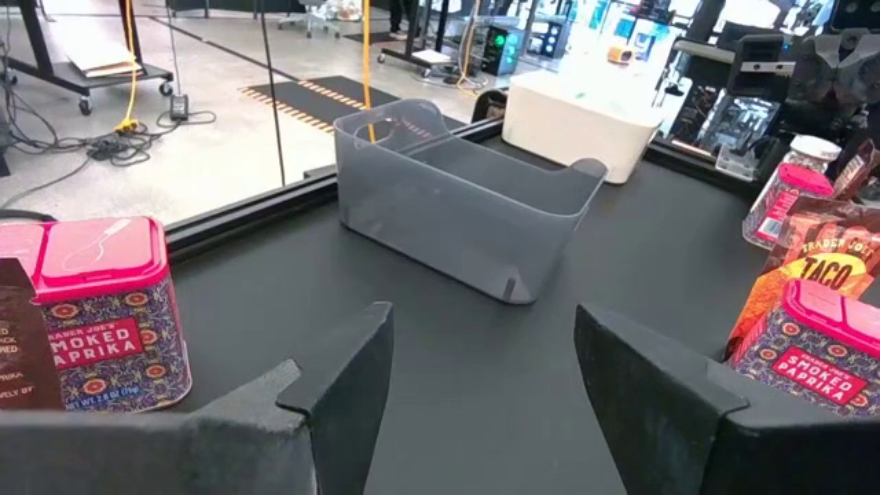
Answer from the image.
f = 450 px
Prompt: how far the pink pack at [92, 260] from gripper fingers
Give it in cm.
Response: Something like 15.8 cm.

